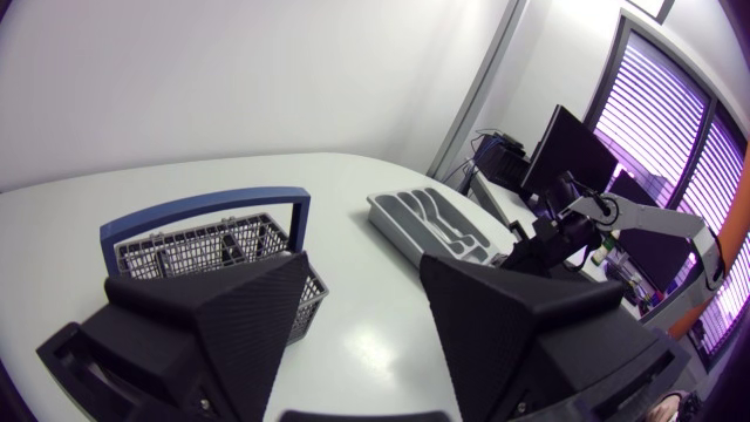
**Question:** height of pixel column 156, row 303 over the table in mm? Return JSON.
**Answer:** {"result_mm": 307}

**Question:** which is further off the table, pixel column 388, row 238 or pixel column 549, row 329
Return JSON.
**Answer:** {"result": "pixel column 549, row 329"}

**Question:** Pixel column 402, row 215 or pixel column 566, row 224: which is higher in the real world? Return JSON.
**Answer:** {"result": "pixel column 566, row 224"}

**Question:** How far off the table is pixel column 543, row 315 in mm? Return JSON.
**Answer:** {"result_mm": 331}

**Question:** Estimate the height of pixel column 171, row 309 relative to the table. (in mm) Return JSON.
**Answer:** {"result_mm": 308}

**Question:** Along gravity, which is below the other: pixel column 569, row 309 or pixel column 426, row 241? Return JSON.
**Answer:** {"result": "pixel column 426, row 241"}

